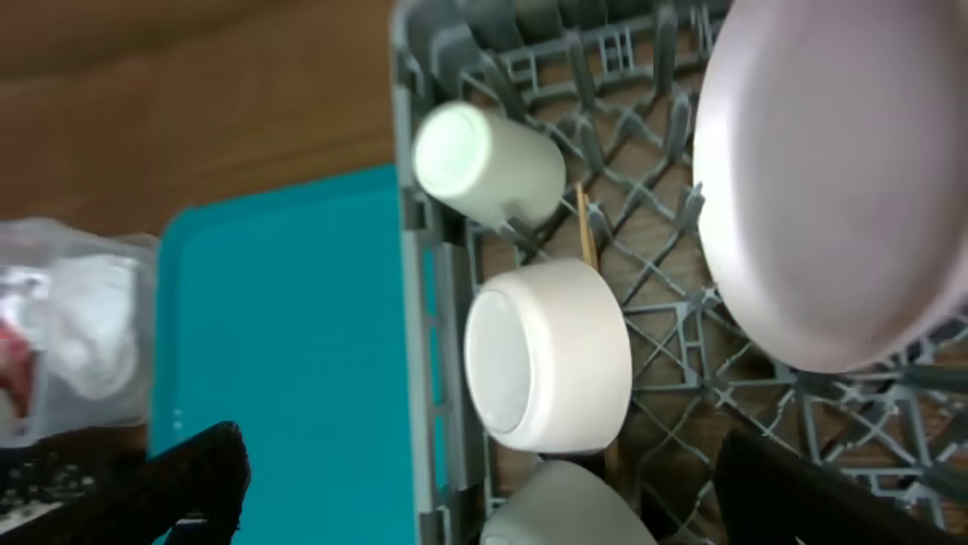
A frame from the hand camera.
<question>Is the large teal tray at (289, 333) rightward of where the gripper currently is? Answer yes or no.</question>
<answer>no</answer>
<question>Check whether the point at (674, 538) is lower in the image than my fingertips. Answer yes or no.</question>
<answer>Yes.</answer>
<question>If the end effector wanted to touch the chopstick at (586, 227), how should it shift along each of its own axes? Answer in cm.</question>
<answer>Move 7.0cm right, 4.1cm down and 24.3cm forward.</answer>
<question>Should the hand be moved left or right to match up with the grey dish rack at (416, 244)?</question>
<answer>Looks like left.</answer>
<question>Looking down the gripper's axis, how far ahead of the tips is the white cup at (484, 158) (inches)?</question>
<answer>Around 8.2in to go.</answer>
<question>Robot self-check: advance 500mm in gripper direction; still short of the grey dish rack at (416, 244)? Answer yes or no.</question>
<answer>no</answer>
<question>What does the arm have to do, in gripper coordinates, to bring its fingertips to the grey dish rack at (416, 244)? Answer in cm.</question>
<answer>Go 4.0cm left, 3.9cm down and 20.7cm forward.</answer>
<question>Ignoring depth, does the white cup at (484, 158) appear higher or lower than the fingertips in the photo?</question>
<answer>In the photo, the white cup at (484, 158) appears higher than the fingertips.</answer>
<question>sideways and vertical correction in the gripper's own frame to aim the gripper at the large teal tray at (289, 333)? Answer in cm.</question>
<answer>You'd move 17.1cm left and 16.1cm down.</answer>
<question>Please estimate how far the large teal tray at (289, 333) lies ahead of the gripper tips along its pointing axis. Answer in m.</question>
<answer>Still 0.300m.</answer>
